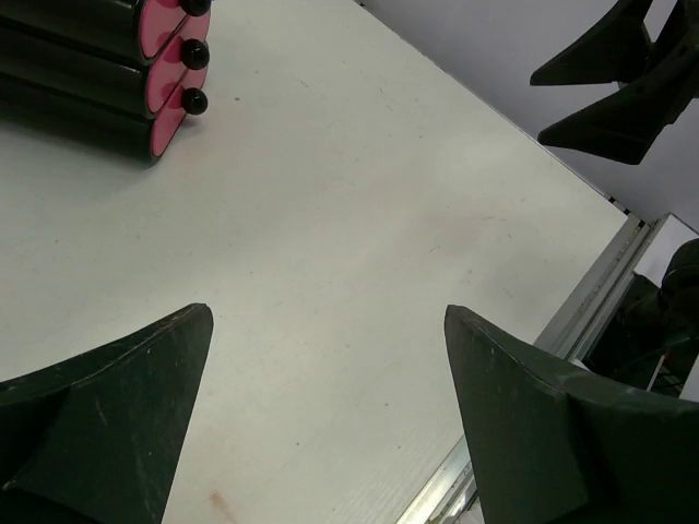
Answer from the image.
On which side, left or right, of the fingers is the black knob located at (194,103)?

left

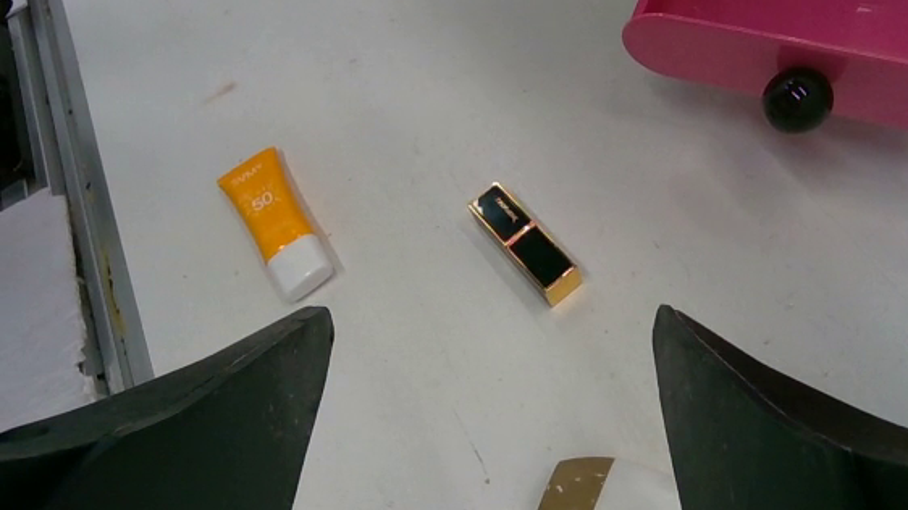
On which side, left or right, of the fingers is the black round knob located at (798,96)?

right

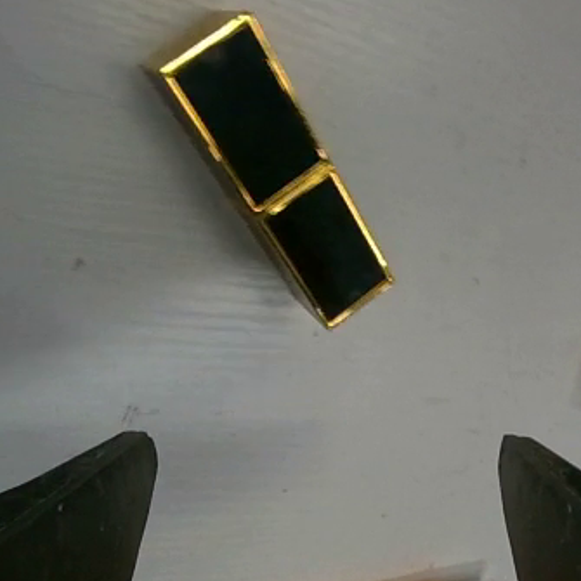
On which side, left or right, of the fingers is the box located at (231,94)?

left

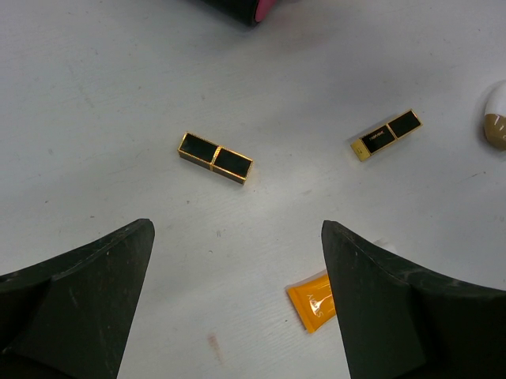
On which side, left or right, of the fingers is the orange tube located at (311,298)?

right

